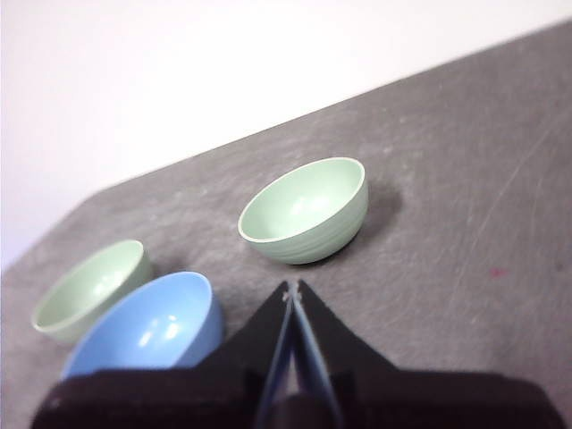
How far up or down in the gripper frame must the TCP shift to be aligned with the blue bowl at <147, 332>?
0.173 m down

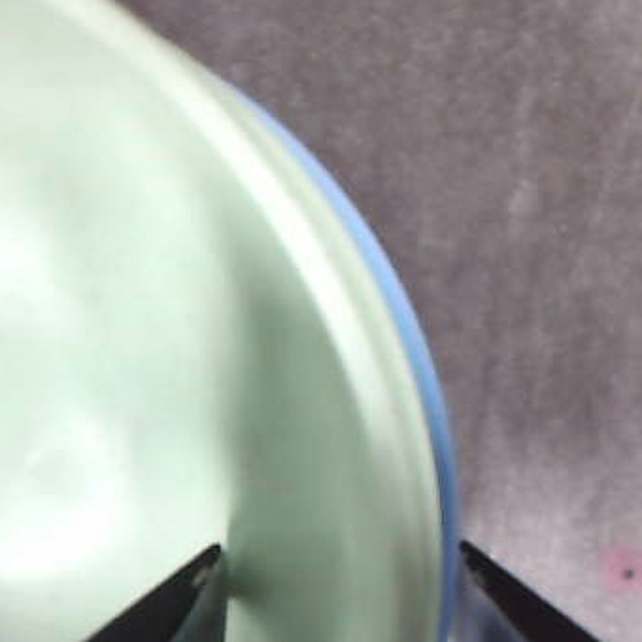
How far up or down in the gripper frame must the TCP shift to be aligned with the top green bowl at <8, 386>?
0.018 m up

